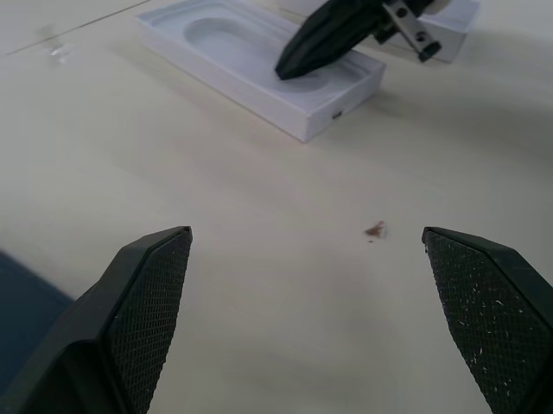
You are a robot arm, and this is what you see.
### Tell me the distance between the camera and the point at column 324, row 95.
A: 13.5 inches B: 9.2 inches
B

### If I'm looking through this camera, how far away is the point at column 368, row 117?
A: 4.3 inches B: 9.5 inches
B

### Report the depth value at the point at column 455, row 42.
A: 6.0 inches B: 11.1 inches
B

### The point at column 103, row 344 or the point at column 340, row 51: which one is farther away from the camera?
A: the point at column 103, row 344 B: the point at column 340, row 51
B

### Tell me the distance between the camera and the point at column 149, row 344.
A: 1.8 inches B: 4.1 inches C: 2.7 inches
C

### Find the distance between the point at column 284, row 128 and the camera.
A: 4.9 inches B: 14.6 inches C: 8.5 inches D: 2.9 inches
C

### Taking depth into account, what's the distance between the point at column 340, row 51 and the point at column 284, row 128?
A: 2.7 inches B: 1.3 inches
A

